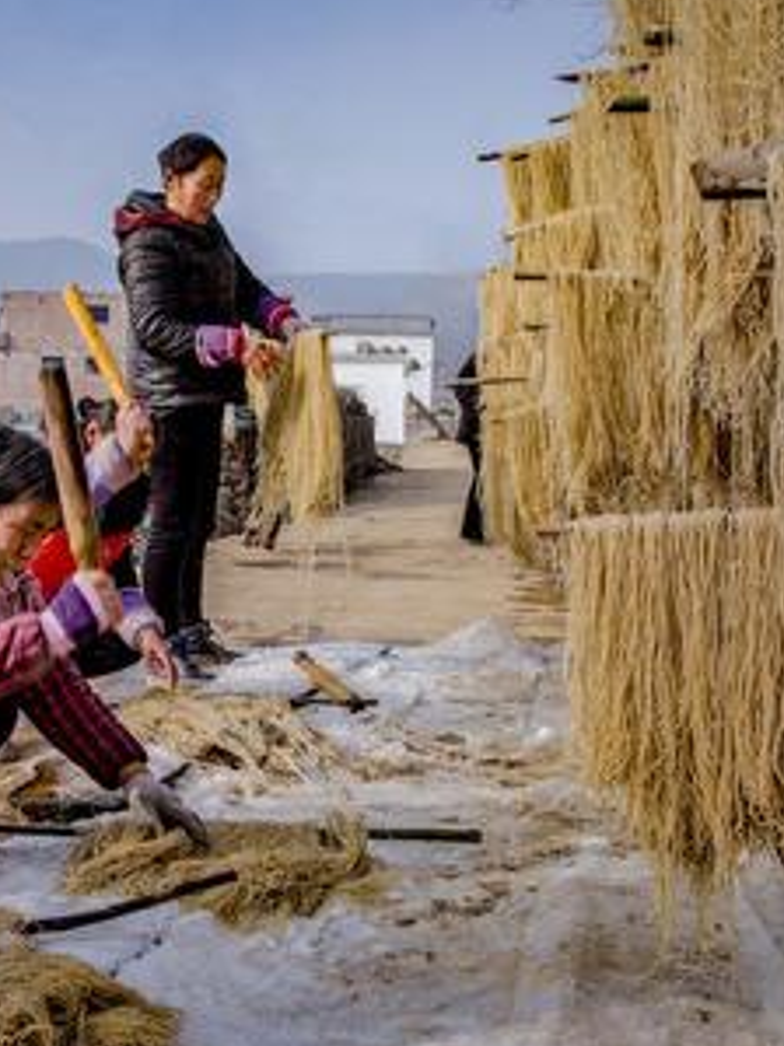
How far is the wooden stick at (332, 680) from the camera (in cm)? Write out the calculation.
Edge pixels: (293, 654), (364, 708)
Physical span ≈ 35.7 cm
Span in the image = √((364 − 293)² + (708 − 654)²) = 89 px
Focal length ≈ 1380 px
Depth = focal length × physical span ÷ span in the image = 1380 × 35.7 ÷ 89 = 553.6 cm
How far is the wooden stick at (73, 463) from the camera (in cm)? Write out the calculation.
Edge pixels: (48, 355), (87, 569)
Physical span ≈ 37.1 cm
Span in the image = √((87 − 48)² + (569 − 355)²) = 218 px
Depth = focal length × physical span ÷ span in the image = 1380 × 37.1 ÷ 218 = 234.9 cm
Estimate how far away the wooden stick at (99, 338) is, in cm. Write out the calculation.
Edge pixels: (68, 284), (125, 406)
Physical span ≈ 27.7 cm
Span in the image = √((125 − 68)² + (406 − 284)²) = 135 px
Depth = focal length × physical span ÷ span in the image = 1380 × 27.7 ÷ 135 = 283.2 cm
